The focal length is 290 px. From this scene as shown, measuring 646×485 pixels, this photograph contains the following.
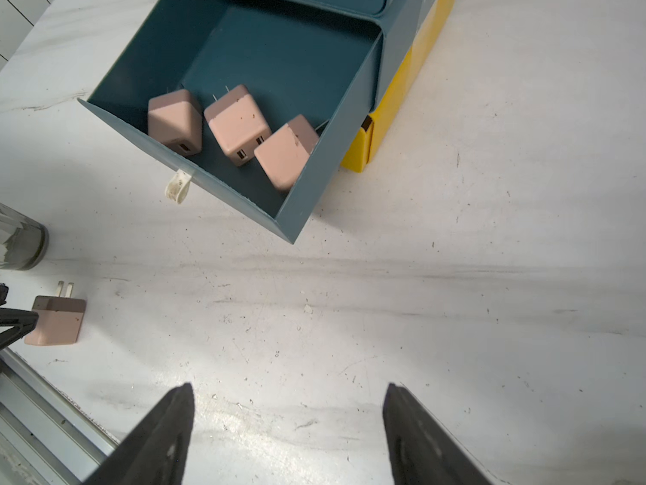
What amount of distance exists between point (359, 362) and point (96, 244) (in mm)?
322

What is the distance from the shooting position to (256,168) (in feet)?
0.750

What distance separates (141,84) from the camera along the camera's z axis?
222mm

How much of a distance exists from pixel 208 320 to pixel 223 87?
0.206 meters

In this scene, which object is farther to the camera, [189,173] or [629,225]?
[629,225]

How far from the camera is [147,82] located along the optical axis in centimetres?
22.5

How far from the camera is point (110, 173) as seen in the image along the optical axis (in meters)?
0.342

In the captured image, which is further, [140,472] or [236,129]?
[236,129]

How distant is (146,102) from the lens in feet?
0.755

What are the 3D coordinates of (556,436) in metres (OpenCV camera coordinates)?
(0.170, 0.133, 0.238)

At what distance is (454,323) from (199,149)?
260mm

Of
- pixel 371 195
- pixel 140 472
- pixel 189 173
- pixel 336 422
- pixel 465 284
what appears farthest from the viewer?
pixel 371 195

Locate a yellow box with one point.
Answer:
(390, 110)

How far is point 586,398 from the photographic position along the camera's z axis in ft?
0.798

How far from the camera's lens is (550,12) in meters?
0.342

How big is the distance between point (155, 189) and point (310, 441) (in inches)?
11.90

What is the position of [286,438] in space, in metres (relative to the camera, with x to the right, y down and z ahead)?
(-0.033, 0.157, 0.248)

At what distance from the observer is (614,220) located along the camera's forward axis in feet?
0.908
